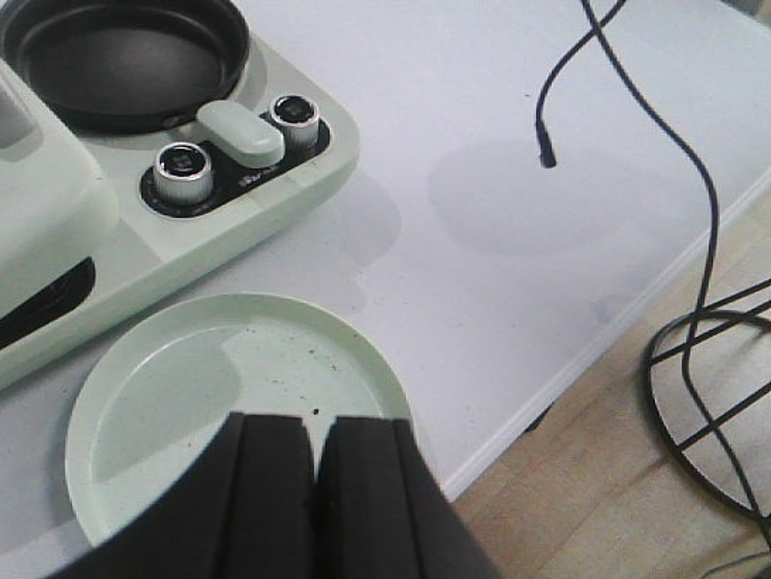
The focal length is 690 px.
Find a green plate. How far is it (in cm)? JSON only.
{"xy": [177, 381], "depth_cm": 40.1}
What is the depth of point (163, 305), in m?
0.432
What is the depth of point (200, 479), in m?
0.091
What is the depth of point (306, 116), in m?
0.438
